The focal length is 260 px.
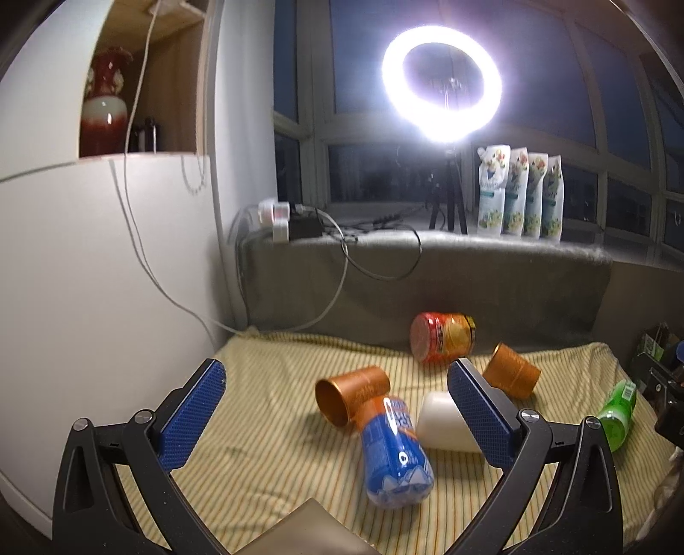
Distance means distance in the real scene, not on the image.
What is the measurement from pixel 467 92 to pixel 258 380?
2.393 feet

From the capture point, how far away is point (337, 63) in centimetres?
95.9

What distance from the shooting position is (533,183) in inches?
19.61

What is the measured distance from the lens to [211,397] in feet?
0.296

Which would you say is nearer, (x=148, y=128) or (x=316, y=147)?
(x=148, y=128)

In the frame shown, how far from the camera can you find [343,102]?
1.031 meters

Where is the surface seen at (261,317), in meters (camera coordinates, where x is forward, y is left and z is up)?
(0.564, 0.167, -0.073)

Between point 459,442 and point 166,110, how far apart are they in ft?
2.654

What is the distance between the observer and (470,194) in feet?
3.520

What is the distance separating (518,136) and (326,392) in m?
1.334

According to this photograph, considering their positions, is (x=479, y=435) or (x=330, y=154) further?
(x=330, y=154)

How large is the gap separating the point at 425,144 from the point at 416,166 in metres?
0.118

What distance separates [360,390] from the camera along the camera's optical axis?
0.308 meters

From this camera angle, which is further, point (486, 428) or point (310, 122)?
point (310, 122)

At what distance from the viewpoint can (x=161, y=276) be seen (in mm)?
380

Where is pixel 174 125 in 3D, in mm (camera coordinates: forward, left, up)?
(434, 371, 363)

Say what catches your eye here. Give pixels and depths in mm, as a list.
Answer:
- orange cup [353, 395]: 298 mm
- blue bottle [396, 453]: 207 mm

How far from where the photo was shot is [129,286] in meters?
0.312
